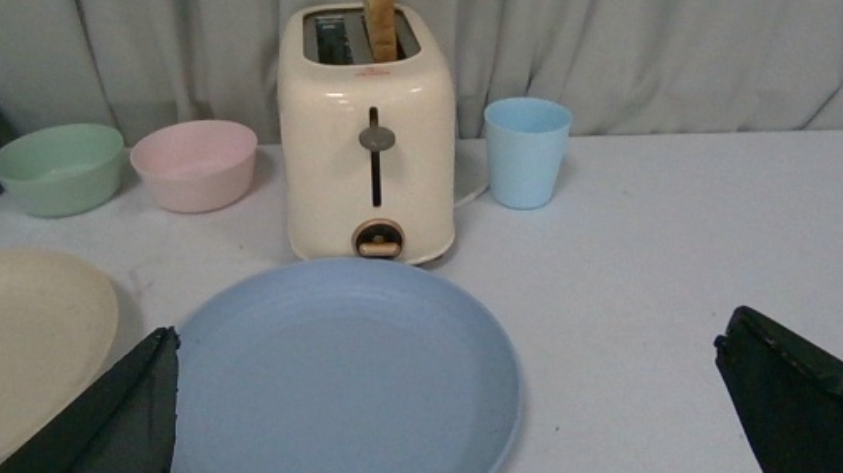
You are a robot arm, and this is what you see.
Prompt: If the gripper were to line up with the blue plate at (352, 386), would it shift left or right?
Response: left

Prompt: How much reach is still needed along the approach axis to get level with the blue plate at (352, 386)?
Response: 228mm

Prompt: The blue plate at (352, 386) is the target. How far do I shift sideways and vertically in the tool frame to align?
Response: left 19mm, down 258mm

